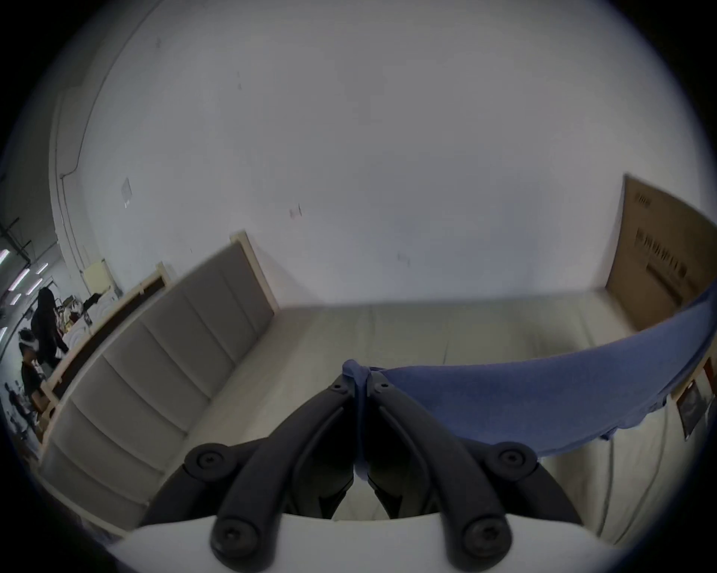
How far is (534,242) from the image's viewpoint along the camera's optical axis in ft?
1.731

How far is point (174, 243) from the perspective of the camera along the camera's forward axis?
915 millimetres

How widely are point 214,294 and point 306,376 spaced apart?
40.3 centimetres

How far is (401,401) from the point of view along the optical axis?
78 millimetres

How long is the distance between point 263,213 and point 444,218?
0.622 m

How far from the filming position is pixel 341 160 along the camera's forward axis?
0.550m

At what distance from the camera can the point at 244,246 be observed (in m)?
0.750

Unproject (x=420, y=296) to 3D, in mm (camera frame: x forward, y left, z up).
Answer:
(737, -221, -32)

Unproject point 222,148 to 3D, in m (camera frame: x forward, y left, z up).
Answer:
(0.573, 0.512, 0.522)

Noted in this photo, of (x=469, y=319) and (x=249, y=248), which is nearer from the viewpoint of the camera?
(x=469, y=319)

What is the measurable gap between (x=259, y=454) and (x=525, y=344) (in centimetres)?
63.0

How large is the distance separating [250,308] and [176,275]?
2.886 feet

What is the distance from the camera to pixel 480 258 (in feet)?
2.005

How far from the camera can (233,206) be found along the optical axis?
708 mm

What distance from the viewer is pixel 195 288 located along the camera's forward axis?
20.89 inches

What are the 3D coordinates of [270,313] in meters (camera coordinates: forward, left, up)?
(0.852, 0.378, -0.111)

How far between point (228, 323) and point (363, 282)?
0.505 metres

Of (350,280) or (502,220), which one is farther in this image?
(350,280)

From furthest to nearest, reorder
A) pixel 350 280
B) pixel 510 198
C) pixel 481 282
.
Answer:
1. pixel 350 280
2. pixel 481 282
3. pixel 510 198

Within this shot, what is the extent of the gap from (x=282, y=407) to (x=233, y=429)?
162mm

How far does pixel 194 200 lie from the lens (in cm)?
72.6

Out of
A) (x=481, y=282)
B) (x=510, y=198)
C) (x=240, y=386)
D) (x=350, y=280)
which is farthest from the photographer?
(x=350, y=280)

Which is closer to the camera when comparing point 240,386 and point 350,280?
point 240,386
